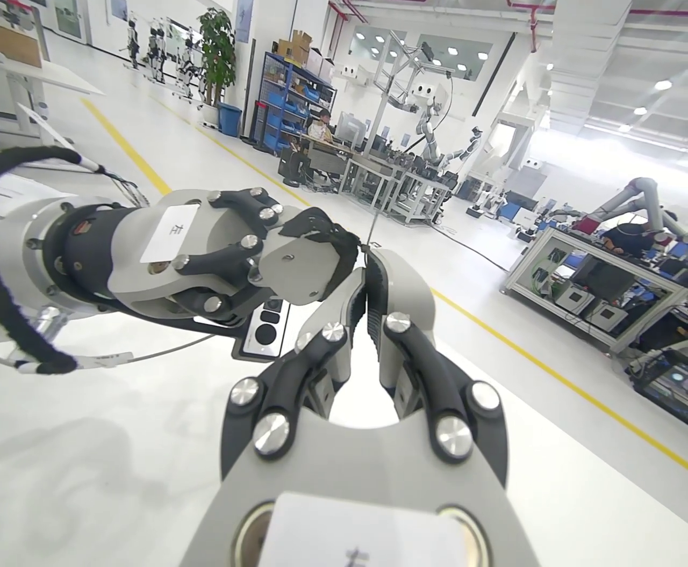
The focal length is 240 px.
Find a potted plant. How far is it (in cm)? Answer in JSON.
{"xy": [216, 26], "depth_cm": 385.2}
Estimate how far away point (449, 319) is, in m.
2.050
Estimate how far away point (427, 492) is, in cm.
5.0
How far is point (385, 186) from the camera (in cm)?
427.2
